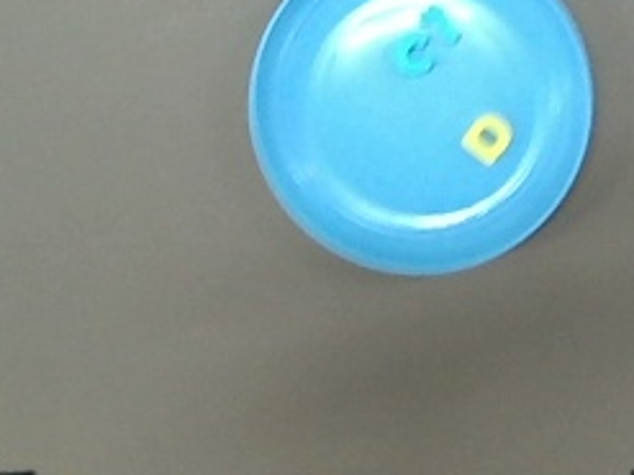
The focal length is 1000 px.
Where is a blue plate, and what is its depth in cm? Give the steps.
Location: (424, 73)
Edges: (250, 102), (591, 102)
Apparent span = 591 - 250 = 341 px
Physical span ≈ 19.9 cm
Depth = focal length * physical span / apparent span = 1000 * 19.9 / 341 = 58.4 cm
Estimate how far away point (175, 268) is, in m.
0.62
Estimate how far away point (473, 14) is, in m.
0.58
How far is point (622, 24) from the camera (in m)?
0.58
